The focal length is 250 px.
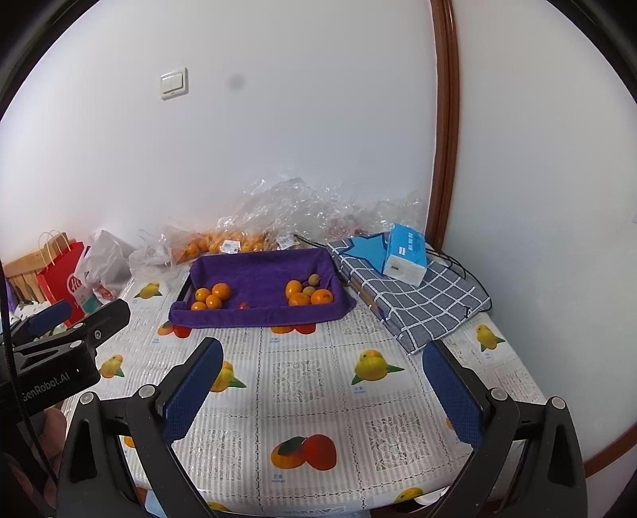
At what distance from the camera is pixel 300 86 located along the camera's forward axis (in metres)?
0.527

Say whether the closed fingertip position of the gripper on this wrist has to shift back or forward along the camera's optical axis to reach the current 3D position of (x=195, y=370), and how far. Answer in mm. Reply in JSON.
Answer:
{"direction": "back", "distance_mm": 48}

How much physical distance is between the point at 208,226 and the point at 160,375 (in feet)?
1.624

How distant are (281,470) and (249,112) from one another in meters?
0.769

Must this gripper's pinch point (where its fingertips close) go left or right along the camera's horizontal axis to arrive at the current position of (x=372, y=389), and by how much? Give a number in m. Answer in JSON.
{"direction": "right", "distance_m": 0.072}

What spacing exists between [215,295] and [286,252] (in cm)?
20.6

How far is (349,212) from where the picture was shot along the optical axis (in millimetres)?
696

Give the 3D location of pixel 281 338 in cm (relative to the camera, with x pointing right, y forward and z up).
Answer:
(-7.4, 41.6, -11.9)

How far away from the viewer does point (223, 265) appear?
0.576 m

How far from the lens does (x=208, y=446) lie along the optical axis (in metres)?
0.241

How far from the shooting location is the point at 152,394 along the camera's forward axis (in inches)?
2.43

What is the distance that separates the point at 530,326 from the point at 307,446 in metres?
0.541

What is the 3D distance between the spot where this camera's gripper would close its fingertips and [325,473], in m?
0.233

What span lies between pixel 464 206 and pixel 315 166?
0.464 meters

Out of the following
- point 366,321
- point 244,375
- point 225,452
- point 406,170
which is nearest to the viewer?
point 225,452

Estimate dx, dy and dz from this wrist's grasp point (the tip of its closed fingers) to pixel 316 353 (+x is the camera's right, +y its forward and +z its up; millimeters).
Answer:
(-12, 261, -100)

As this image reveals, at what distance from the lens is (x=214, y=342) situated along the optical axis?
10.3 cm

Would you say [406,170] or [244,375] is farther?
[406,170]

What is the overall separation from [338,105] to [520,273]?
2.125 ft

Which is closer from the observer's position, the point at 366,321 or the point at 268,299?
the point at 366,321

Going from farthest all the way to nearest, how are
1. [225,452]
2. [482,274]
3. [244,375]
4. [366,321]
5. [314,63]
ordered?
[482,274] > [314,63] > [366,321] > [244,375] > [225,452]

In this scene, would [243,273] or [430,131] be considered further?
[430,131]

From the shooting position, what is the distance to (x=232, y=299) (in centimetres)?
49.3

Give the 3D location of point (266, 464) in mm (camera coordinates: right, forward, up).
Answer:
(-71, 232, -244)

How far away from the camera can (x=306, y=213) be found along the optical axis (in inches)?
26.95

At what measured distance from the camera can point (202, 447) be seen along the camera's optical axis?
237 mm

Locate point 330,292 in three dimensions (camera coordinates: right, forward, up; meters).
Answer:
(0.013, 0.460, -0.041)
